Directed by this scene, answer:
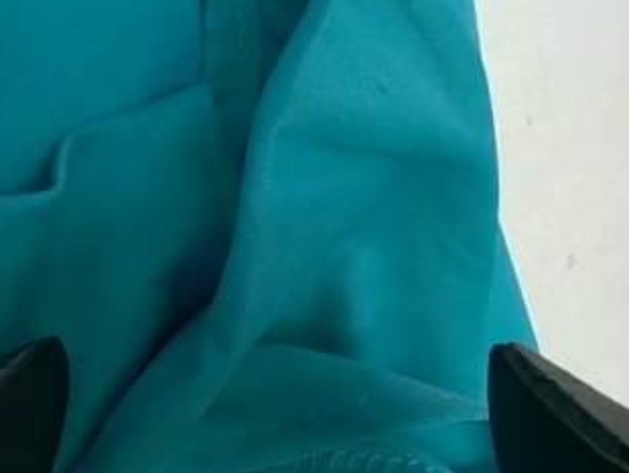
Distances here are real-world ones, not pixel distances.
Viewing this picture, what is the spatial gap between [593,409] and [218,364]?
3.22 inches

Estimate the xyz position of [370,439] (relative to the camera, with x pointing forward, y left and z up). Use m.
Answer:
(0.181, -0.013, -0.046)

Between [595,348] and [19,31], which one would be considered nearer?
[19,31]

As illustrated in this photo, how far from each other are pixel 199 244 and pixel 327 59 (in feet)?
0.179

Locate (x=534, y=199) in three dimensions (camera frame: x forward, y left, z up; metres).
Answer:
(0.271, -0.074, 0.012)

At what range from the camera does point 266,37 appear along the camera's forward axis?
19.8cm

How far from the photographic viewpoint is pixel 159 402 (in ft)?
0.540

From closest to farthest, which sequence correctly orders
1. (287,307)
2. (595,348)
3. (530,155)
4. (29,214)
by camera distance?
1. (29,214)
2. (287,307)
3. (530,155)
4. (595,348)

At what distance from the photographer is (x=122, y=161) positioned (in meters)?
0.175

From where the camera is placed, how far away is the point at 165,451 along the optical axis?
0.168 m

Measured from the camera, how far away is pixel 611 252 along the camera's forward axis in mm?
301

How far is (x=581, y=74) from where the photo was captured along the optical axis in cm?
28.7

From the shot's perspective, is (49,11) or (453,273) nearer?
(49,11)

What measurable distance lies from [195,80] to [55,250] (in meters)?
0.052

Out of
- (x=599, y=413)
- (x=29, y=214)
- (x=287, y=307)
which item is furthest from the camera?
(x=287, y=307)

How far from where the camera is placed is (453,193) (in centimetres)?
19.3

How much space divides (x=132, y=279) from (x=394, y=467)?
74 millimetres

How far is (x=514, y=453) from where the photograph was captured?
5.23 inches

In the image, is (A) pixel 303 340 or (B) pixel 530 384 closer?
(B) pixel 530 384

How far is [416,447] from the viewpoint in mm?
190

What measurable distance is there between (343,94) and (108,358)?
7.5cm

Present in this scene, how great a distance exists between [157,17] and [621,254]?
8.11 inches

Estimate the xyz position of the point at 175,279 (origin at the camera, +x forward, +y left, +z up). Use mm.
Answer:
(182, 32, -10)
